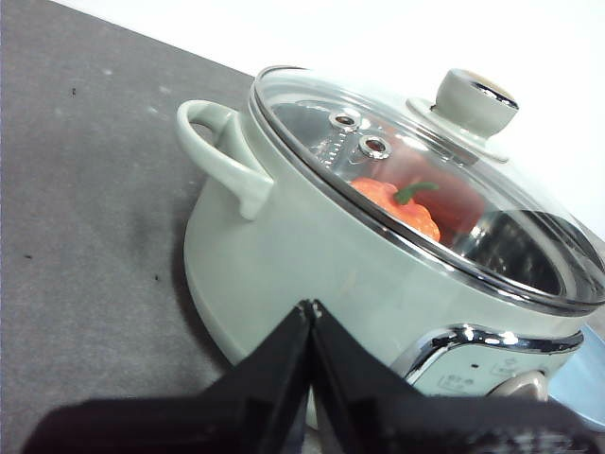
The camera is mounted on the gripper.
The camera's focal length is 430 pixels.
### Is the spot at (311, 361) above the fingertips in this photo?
No.

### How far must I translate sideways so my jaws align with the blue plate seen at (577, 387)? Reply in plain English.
The horizontal offset in the image from the tool tip to the blue plate is 25.6 cm right.

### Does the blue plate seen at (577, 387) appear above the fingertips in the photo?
No.

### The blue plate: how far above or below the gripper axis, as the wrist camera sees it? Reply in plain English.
The up/down move of the end effector in its own frame that lines it up with the blue plate is 21.6 cm down.

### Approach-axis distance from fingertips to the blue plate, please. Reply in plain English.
The approach-axis offset between the TCP and the blue plate is 21.7 cm.

